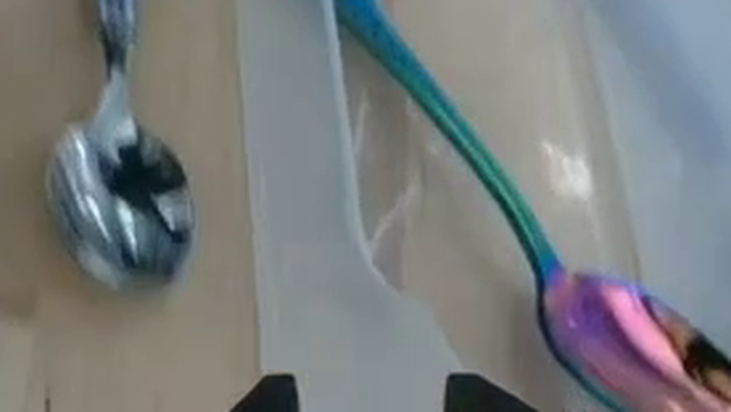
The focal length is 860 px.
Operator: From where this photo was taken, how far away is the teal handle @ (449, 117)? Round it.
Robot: I'd say 25 cm.
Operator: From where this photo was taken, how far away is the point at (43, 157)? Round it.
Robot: I'd say 20 cm.
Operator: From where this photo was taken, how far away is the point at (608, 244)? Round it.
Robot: I'd say 28 cm.
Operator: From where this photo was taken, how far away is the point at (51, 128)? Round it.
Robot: I'd say 20 cm.
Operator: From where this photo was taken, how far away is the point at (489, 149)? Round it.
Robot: I'd say 27 cm.
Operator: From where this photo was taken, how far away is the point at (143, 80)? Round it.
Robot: I'd say 22 cm.
